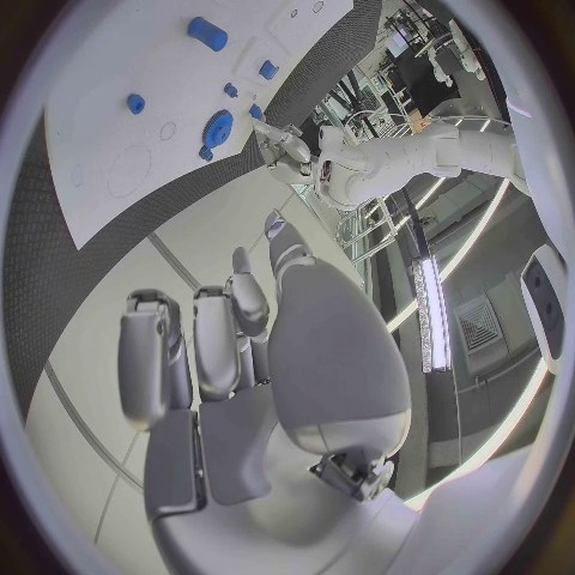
Relative to the camera, point <213, 115> sits at a depth of 0.192m.
distance from point <417, 234> to point <157, 164> is roughly 0.894m
In the real scene, point <188, 121> and point <409, 273> are separated by 3.225m, point to point.
Between point <188, 121> and point <409, 273>, the one closer to the camera is point <188, 121>.
Point <417, 234> appears at a camera distance of 0.568m.
